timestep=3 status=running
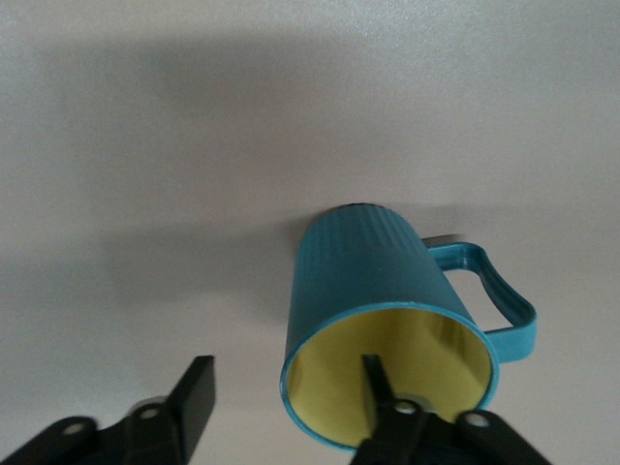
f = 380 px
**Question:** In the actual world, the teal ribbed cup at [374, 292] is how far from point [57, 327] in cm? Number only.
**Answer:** 22.6

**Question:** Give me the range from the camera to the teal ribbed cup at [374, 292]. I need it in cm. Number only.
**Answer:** 13.1

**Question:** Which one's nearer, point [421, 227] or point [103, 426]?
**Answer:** point [421, 227]

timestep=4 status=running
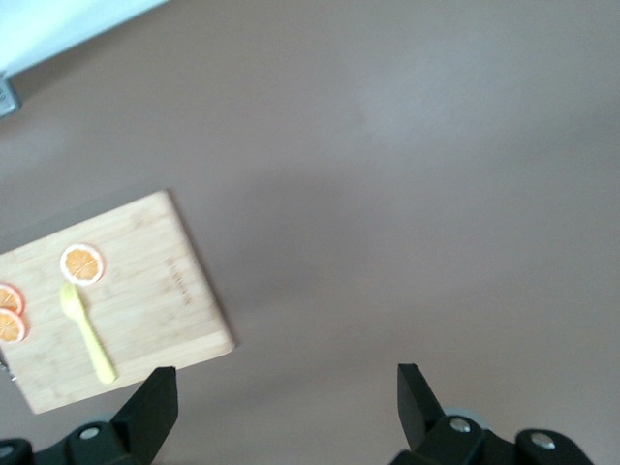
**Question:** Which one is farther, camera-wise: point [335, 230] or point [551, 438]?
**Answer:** point [335, 230]

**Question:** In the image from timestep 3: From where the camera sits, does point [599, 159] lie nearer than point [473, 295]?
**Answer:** yes

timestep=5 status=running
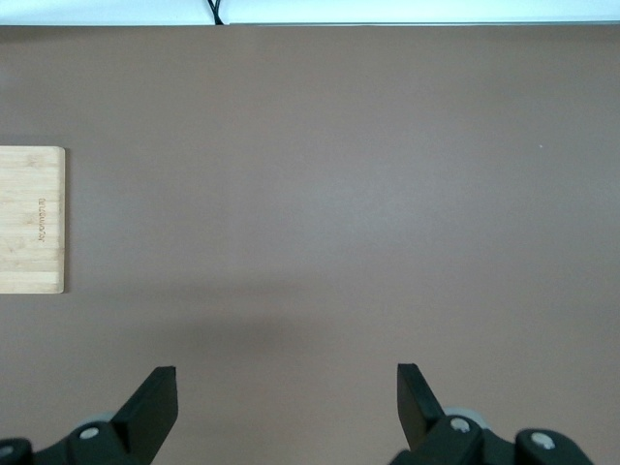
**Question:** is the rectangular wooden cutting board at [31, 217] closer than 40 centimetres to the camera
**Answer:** no

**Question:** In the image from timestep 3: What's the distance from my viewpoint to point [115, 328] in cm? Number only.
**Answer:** 24.6

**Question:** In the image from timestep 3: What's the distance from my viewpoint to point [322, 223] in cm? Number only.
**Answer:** 20.5

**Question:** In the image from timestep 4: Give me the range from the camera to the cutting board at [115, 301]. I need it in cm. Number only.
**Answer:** 50.9

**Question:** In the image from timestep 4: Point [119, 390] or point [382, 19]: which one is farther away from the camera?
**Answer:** point [119, 390]

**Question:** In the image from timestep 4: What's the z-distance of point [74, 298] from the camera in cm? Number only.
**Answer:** 50.8

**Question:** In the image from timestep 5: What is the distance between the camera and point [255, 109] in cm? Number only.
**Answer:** 61.5

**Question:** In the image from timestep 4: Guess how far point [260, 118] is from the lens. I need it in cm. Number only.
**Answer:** 46.2

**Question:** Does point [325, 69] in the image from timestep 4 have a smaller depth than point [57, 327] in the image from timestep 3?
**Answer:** no

